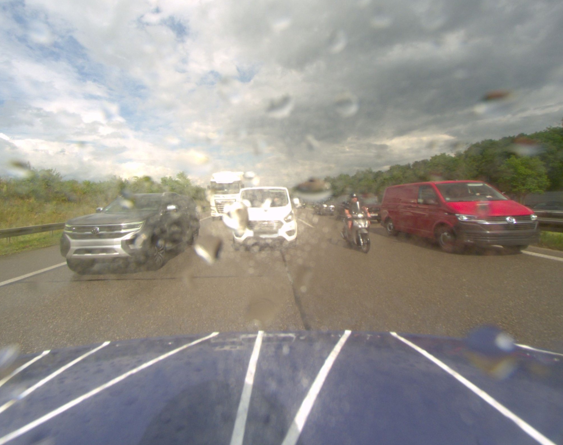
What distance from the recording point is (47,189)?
64.3 feet

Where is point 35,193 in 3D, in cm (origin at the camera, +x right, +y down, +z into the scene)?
(-1877, -217, 1800)

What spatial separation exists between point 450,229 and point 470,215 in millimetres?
527

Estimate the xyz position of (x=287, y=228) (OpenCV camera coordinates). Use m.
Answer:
(0.15, 0.17, 7.85)

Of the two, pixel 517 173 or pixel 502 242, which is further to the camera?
pixel 517 173

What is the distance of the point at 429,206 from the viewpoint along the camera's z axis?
7253 mm

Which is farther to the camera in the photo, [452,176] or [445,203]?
[452,176]

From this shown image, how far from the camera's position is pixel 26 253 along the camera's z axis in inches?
334

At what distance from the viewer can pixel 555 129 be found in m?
73.7

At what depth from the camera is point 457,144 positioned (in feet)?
177

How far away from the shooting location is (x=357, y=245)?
7755mm

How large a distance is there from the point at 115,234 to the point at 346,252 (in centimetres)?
606

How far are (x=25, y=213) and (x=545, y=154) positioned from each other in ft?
284

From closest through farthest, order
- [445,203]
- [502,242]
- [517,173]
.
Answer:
[502,242], [445,203], [517,173]

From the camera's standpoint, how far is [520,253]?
20.2 feet

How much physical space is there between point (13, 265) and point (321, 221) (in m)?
14.9

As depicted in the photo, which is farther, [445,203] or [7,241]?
[7,241]

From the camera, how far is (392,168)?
80020 mm

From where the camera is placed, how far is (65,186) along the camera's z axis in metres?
21.3

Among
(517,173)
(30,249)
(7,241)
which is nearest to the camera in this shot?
(7,241)

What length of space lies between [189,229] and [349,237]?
16.9ft

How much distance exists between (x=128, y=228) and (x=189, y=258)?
2.62 metres

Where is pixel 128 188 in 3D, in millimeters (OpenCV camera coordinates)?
(-20367, -4474, 32334)
